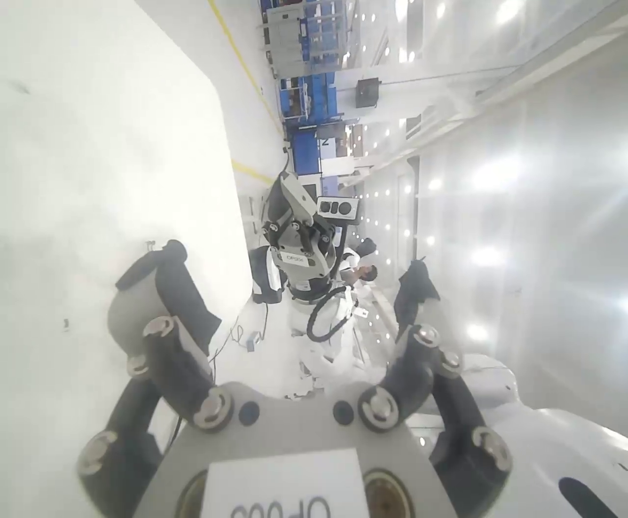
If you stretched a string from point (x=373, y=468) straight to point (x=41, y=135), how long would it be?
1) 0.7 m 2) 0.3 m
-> 2
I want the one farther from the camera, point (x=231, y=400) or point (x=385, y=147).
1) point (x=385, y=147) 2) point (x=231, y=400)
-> 1
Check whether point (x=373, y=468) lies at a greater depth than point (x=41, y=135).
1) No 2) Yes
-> 1
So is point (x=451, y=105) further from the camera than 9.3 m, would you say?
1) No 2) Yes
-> 1
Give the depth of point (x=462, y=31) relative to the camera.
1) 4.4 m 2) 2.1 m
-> 1
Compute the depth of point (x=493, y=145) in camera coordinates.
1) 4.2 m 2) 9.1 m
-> 1
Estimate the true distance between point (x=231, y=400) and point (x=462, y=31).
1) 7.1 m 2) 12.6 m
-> 1
